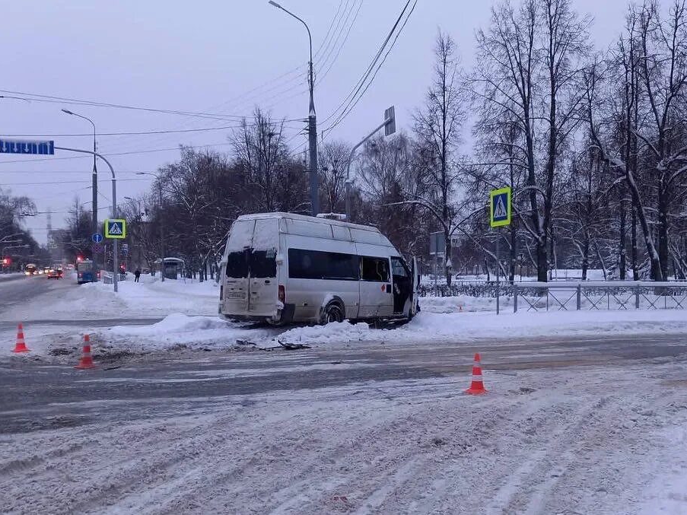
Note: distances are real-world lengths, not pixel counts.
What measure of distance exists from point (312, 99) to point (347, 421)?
1697 cm

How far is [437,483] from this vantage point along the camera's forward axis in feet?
17.2

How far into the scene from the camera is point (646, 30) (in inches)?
1163

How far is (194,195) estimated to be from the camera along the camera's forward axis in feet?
169

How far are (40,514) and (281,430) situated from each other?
2.72m

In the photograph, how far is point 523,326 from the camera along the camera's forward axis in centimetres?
1883

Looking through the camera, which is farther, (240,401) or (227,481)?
(240,401)

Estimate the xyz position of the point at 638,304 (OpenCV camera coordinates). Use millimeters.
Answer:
(10858, 1735, 23763)

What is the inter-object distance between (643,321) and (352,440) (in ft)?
55.4

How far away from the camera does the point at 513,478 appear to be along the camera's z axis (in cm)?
536

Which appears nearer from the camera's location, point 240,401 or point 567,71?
point 240,401

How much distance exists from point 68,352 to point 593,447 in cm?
1076

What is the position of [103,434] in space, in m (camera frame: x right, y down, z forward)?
(-2.44, 1.80, 6.57)

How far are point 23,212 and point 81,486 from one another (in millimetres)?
69617

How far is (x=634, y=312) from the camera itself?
22.1 meters

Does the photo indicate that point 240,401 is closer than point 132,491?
No

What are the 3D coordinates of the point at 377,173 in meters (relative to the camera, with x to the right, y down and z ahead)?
(3.45, -8.44, 65.18)

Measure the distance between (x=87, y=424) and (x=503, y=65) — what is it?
1147 inches

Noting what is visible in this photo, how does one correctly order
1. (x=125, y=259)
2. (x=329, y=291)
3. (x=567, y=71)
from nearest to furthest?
1. (x=329, y=291)
2. (x=567, y=71)
3. (x=125, y=259)

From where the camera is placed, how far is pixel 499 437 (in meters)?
6.58

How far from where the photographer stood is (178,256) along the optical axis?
2971 inches

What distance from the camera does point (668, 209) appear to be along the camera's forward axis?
33971mm

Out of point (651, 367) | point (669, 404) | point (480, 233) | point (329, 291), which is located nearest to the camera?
point (669, 404)
